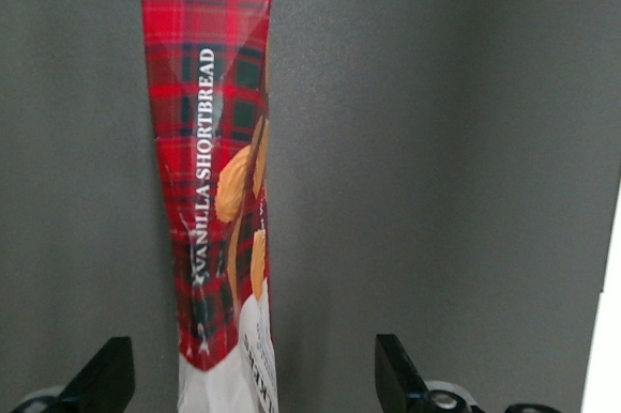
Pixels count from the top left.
<question>If the tray at (x=602, y=372) were pushed to the right in the image, would it end up nearer the photo's centre?
(a) no (b) yes</question>
<answer>a</answer>
<question>Is the right half of the image free of the part of the tray at (x=602, y=372)?
(a) no (b) yes</question>
<answer>a</answer>
